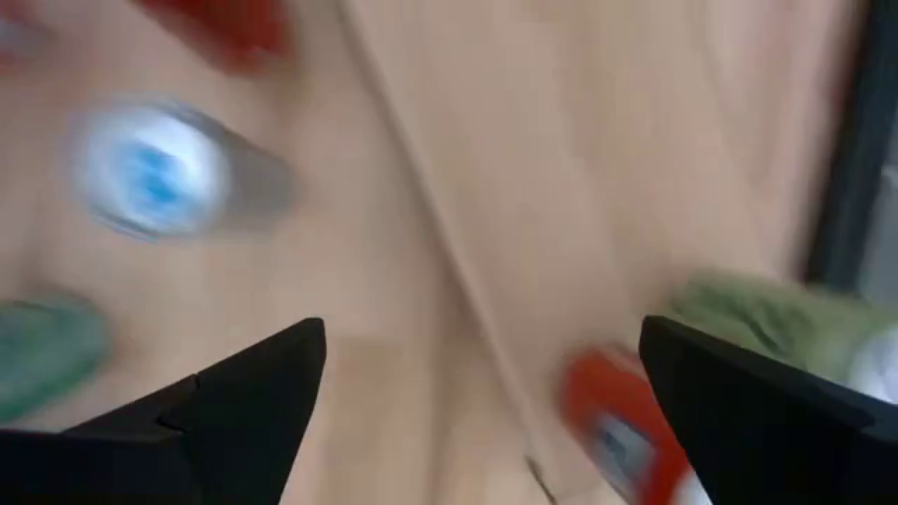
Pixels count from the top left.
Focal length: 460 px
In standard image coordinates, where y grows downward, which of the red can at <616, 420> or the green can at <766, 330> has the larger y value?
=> The red can.
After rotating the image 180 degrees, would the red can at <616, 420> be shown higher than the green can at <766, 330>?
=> Yes.
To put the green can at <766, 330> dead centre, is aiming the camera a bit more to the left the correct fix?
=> No.
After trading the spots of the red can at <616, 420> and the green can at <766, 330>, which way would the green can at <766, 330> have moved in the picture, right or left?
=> Left.
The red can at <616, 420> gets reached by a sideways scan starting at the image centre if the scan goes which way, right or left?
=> Right.
